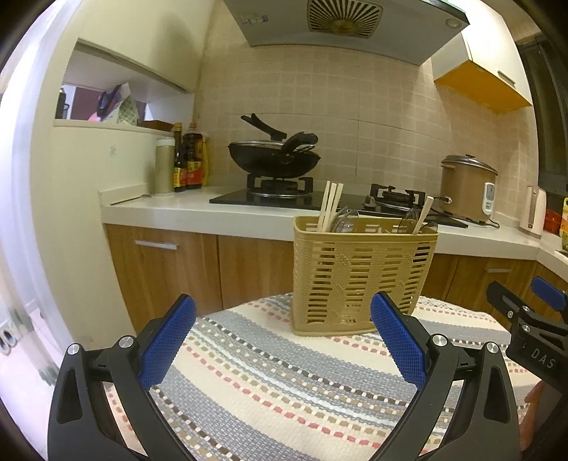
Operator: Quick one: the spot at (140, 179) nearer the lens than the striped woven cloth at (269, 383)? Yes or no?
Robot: no
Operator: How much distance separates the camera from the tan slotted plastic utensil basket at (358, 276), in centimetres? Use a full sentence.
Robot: In camera coordinates, the tan slotted plastic utensil basket at (358, 276) has a depth of 23.6cm.
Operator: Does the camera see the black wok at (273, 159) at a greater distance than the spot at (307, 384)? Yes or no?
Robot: yes
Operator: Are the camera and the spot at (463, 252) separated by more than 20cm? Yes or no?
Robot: yes
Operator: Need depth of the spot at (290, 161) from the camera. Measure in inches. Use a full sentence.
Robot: Looking through the camera, the spot at (290, 161) is about 23.2in away.
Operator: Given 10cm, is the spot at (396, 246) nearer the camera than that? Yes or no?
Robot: no
